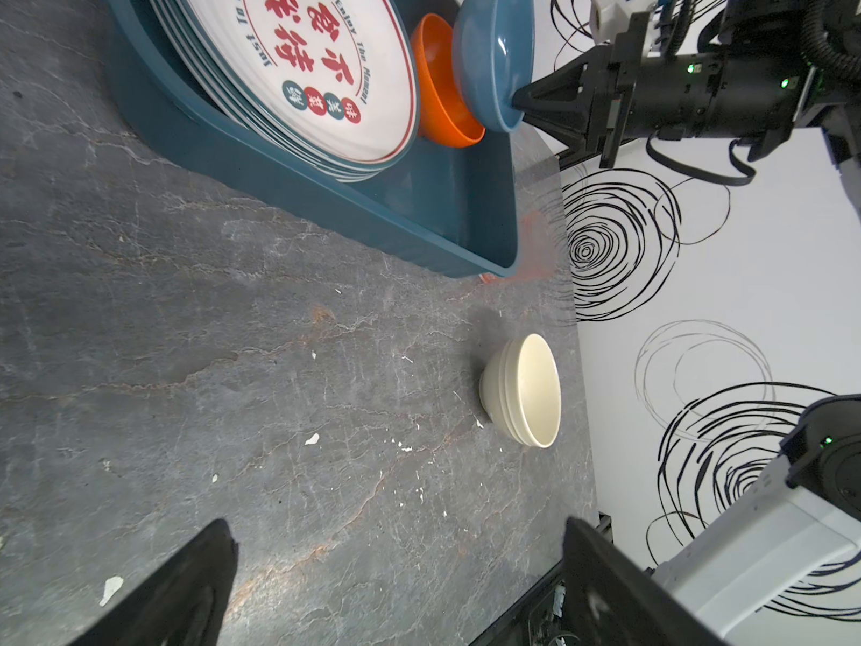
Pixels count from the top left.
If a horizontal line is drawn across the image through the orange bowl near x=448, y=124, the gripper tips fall below it.
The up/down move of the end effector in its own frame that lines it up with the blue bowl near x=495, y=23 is 15.8 cm up.
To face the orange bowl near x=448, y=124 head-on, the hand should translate 4.9 cm right and 9.6 cm up.
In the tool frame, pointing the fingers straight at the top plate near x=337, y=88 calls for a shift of 4.3 cm left and 11.7 cm up.
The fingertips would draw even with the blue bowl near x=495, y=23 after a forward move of 27.4 cm.
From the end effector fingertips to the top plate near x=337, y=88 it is 28.3 cm.
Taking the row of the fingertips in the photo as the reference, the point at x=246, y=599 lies below it.
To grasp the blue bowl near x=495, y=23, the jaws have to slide right.
